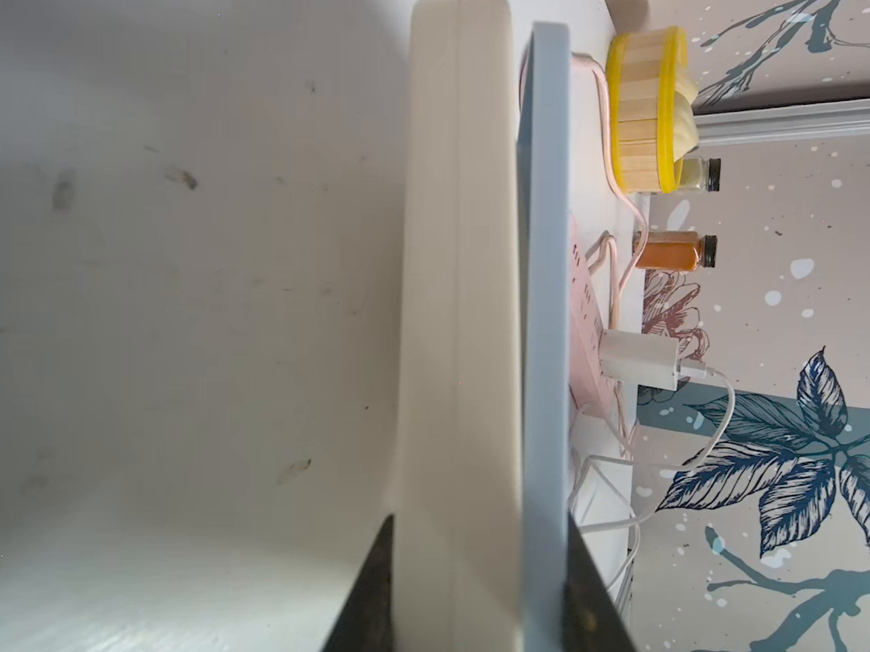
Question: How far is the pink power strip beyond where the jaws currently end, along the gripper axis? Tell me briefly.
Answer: 24.0 cm ahead.

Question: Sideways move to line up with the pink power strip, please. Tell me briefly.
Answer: Estimate: 10.6 cm to the right.

